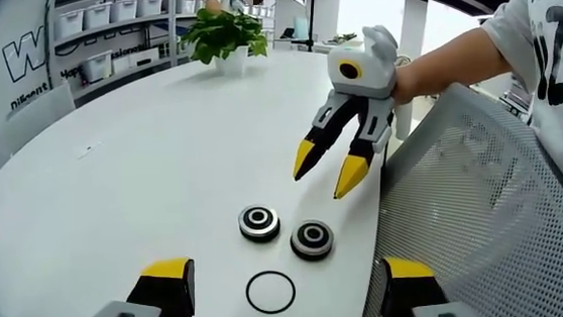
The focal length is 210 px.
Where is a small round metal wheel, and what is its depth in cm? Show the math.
Pixel: (257, 220)
Endpoints: (238, 224), (279, 224)
Size in the image = 279 - 238 = 41 px
Actual size ≈ 4.3 cm
Distance from the camera = focal length · actual size / size in the image = 210 · 4.3 / 41 = 22.0 cm
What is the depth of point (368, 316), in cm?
15.3
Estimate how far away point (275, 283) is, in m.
0.177
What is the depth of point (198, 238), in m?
0.208
